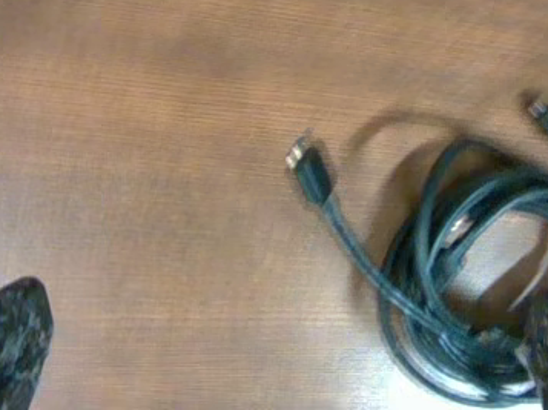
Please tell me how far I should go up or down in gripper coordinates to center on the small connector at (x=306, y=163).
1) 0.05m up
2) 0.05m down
2
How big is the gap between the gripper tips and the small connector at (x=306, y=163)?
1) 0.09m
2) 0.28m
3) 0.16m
3
